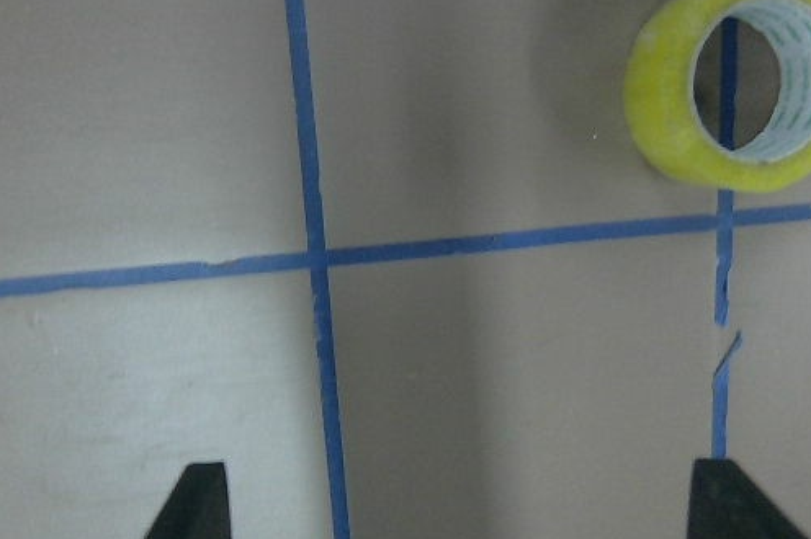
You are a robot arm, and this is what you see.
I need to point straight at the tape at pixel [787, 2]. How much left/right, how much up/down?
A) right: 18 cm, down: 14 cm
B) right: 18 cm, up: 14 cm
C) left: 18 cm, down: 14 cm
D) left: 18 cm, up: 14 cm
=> B
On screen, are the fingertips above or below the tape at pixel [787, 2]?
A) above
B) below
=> B
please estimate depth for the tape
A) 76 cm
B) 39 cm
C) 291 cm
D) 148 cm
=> B
